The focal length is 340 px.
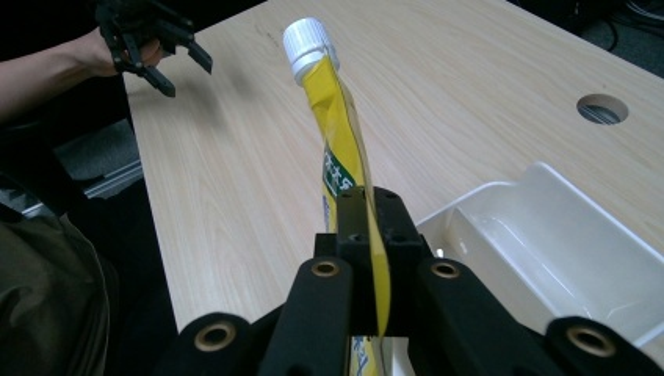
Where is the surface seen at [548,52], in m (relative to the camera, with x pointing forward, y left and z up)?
(0.451, -0.290, 0.181)

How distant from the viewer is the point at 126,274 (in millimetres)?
495

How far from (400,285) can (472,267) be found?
25.7cm

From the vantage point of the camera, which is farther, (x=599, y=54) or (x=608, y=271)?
(x=599, y=54)

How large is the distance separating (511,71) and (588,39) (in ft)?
4.338

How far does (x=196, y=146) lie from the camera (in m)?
0.474

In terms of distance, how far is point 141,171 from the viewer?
137.0 centimetres

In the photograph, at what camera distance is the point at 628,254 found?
0.223 m

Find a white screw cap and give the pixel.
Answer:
[309,44]

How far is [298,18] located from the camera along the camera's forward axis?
61.3 centimetres

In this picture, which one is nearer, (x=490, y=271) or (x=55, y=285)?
(x=490, y=271)

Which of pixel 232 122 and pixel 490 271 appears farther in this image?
pixel 232 122

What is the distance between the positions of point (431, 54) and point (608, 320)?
0.381 metres

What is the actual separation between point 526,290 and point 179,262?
1.109ft

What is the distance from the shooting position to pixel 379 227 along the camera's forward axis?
0.275 ft

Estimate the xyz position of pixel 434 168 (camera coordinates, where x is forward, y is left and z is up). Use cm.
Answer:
(38.2, -11.6, 2.2)

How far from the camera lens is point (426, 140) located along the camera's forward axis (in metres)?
0.405

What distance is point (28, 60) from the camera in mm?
482
